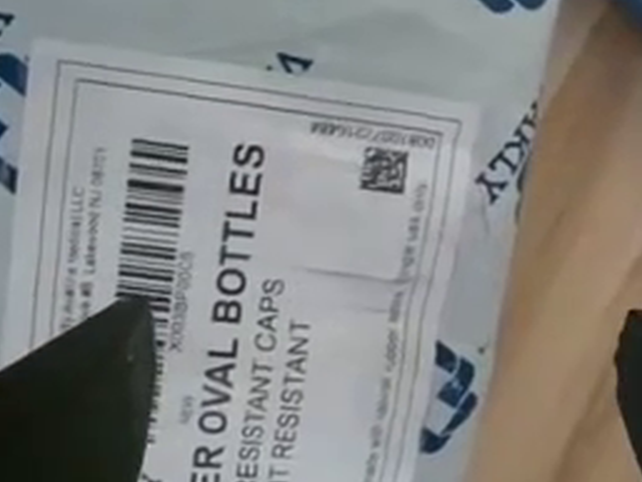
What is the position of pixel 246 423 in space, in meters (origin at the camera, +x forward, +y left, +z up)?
(0.163, 0.015, -0.036)

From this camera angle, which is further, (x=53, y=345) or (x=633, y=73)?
(x=633, y=73)

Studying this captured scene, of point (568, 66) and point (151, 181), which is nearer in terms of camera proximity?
point (151, 181)

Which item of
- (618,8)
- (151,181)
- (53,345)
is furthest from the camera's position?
(618,8)

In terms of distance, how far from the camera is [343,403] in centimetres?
16.6

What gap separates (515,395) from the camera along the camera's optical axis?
0.21 metres

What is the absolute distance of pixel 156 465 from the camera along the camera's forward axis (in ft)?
0.53

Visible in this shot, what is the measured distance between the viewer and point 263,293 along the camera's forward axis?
0.16 meters

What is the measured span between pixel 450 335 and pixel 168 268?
59mm

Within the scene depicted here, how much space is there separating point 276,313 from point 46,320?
0.143ft

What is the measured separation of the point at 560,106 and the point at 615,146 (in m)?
0.02

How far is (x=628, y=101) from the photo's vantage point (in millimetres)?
198

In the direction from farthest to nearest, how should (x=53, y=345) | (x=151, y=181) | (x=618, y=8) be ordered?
(x=618, y=8), (x=151, y=181), (x=53, y=345)

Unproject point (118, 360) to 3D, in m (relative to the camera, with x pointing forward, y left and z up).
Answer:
(0.089, 0.022, -0.013)

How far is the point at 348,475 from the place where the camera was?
0.17 m

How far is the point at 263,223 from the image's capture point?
0.15 m

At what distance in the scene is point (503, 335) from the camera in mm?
205

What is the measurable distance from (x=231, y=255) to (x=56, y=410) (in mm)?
80

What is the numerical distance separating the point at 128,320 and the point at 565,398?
0.489ft

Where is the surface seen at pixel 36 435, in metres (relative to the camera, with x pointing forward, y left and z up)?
(0.070, 0.025, -0.017)

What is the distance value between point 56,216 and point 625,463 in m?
0.17

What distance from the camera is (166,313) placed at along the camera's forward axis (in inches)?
6.10
